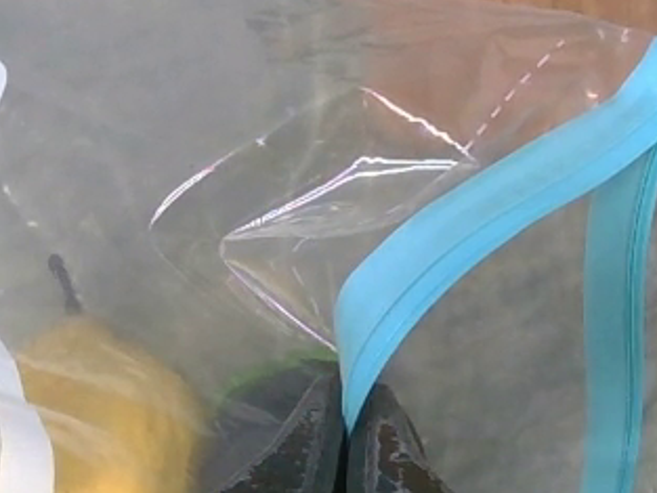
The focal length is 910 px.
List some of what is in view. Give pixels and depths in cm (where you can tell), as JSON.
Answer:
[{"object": "yellow toy pear", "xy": [118, 445], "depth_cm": 28.8}, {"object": "clear zip-top bag", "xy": [202, 57]}]

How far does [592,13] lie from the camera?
1.124 ft

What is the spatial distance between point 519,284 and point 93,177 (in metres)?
0.160

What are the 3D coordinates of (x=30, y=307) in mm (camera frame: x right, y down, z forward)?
(-102, 21, 320)

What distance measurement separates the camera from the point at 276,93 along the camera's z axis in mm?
341

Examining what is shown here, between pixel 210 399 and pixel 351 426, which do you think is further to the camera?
pixel 210 399

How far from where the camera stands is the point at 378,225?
0.333 meters

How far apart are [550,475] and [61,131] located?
0.217m

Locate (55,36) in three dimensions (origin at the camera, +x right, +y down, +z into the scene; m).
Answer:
(-0.097, -0.075, 0.337)

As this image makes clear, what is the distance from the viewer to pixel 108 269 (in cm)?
32.5

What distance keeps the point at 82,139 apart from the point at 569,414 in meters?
0.204

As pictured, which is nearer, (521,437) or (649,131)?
(649,131)

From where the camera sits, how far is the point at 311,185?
0.334 metres

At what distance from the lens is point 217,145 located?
33.5 cm

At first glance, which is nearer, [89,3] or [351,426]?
[351,426]

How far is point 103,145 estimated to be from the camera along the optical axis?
0.333m

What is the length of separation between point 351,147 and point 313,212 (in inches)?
1.11

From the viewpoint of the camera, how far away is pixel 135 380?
1.017 ft
